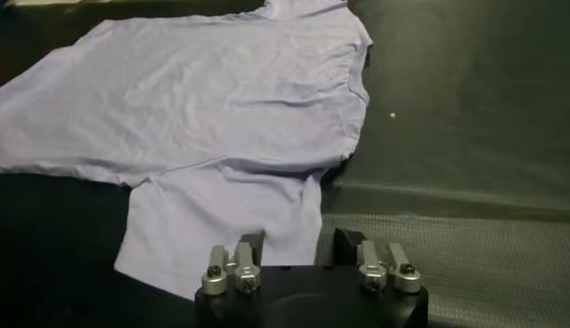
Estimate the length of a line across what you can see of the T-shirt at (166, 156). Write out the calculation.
Real size ≈ 37.1 cm
Edge pixels: (32, 173), (359, 133)
Size in pixels = √((359 - 32)² + (173 - 133)²) = 329 px
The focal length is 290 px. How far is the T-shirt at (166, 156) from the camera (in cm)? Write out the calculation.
Depth = focal length · real size / size in pixels = 290 · 37.1 / 329 = 32.7 cm
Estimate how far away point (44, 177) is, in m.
0.325
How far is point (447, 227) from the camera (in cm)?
22.7
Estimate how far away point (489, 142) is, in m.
0.270
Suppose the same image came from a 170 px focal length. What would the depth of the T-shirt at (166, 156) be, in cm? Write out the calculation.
Depth = focal length · real size / size in pixels = 170 · 37.1 / 329 = 19.2 cm
